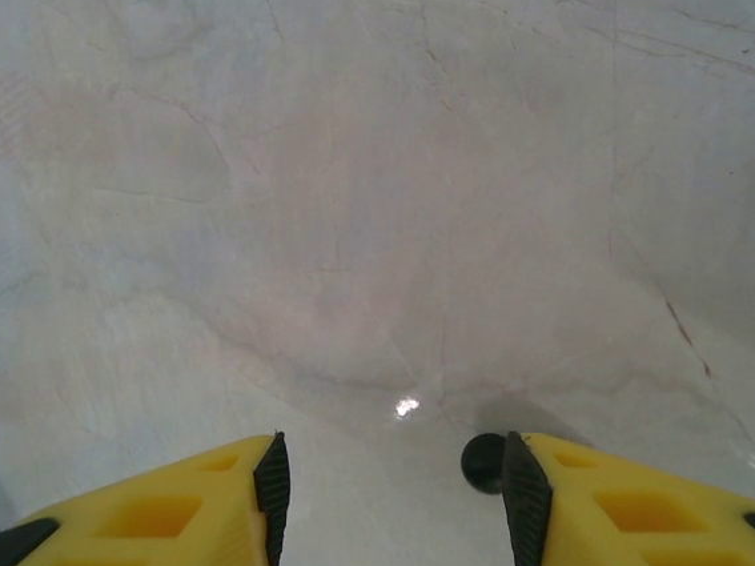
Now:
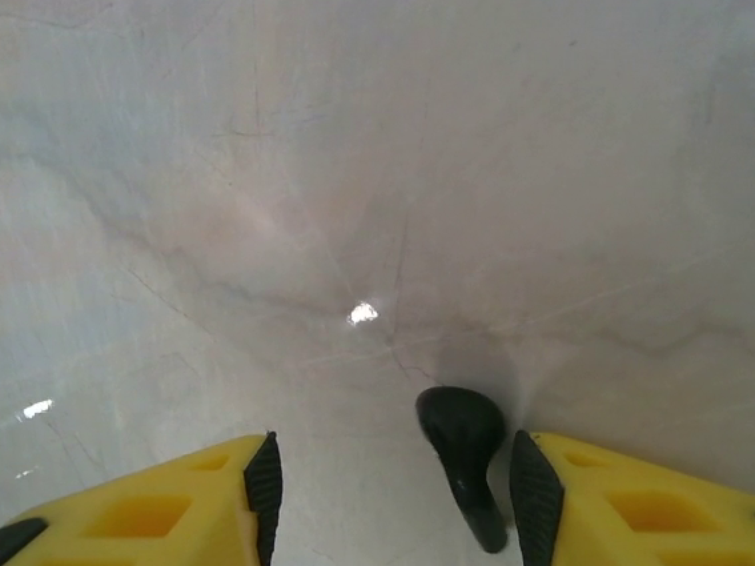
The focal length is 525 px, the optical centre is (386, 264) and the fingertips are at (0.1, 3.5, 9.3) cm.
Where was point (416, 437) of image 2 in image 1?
[465, 475]
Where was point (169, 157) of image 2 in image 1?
[273, 287]
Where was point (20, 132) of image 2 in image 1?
[151, 274]
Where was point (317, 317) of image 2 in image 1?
[387, 393]
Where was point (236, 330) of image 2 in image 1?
[326, 409]
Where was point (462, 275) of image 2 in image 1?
[483, 354]
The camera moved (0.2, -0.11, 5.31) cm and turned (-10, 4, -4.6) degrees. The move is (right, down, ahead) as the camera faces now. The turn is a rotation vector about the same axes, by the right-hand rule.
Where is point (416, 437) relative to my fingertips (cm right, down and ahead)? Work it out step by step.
Match in image 1: (465, 475)
Lens distortion: small
Corrected for the turn = (465, 475) rotated by (10, -4, 4.6) degrees = (412, 377)
Parallax in y = 377 - 437 = -60 px
Pixels from centre = 377 - 264 = 113 px
Depth = (focal length * move down - pixels from centre * move ahead) / parallax = (525 * (-0.11) - 113 * 5.31) / (-60) = (-57.75 - 600.03) / (-60) = -657.78 / (-60) = 11.0 cm
Right of the camera = (x - centre x) * depth / focal length = (416 - 386) * 11.0 / 525 = 0.6 cm
Down from the camera = (y - centre y) * depth / focal length = (437 - 264) * 11.0 / 525 = 3.6 cm
From the fingertips = (right, down, depth) - fingertips = (0.6, 3.6, 11.0) - (0.1, 3.5, 9.3) = (0.5, 0.1, 1.7) cm
Would closing now pinch that exact spot? maybe
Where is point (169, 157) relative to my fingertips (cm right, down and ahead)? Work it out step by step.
Match in image 1: (273, 287)
Lens distortion: small
Corrected for the turn = (273, 287) rotated by (10, -4, 4.6) degrees = (235, 184)
Parallax in x = 235 - 169 = 66 px
Pixels from centre = 235 - 386 = -151 px
Depth = (focal length * move right - pixels from centre * move ahead) / parallax = (525 * 0.2 - (-151) * 5.31) / 66 = (105 - (-801.81)) / 66 = 906.81 / 66 = 13.7 cm
Right of the camera = (x - centre x) * depth / focal length = (169 - 386) * 13.7 / 525 = -5.7 cm
Down from the camera = (y - centre y) * depth / focal length = (157 - 264) * 13.7 / 525 = -2.8 cm
From the fingertips = (right, down, depth) - fingertips = (-5.7, -2.8, 13.7) - (0.1, 3.5, 9.3) = (-5.8, -6.3, 4.4) cm
Would closing now pinch that exact spot? no
